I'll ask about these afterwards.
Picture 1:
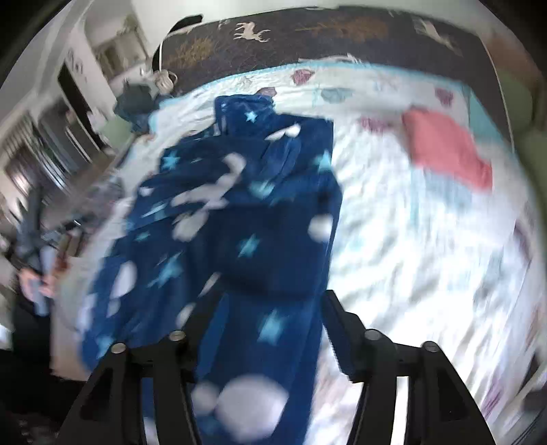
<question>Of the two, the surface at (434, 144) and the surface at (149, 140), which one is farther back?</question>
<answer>the surface at (149, 140)</answer>
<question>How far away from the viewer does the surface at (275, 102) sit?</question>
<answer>~637 mm</answer>
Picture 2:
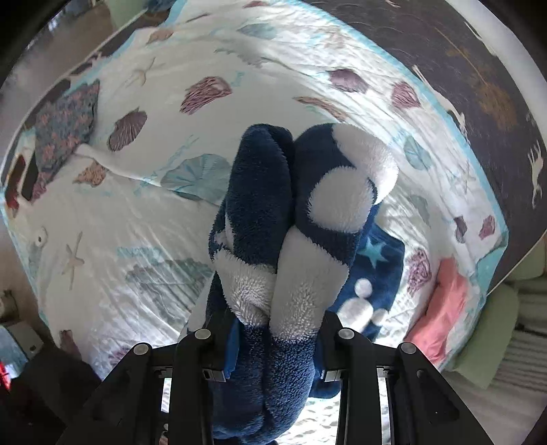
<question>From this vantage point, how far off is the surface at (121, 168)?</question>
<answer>~320 mm</answer>
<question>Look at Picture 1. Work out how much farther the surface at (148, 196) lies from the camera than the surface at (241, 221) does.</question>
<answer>~81 mm</answer>
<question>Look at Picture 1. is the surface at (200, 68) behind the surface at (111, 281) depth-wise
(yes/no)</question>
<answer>yes</answer>
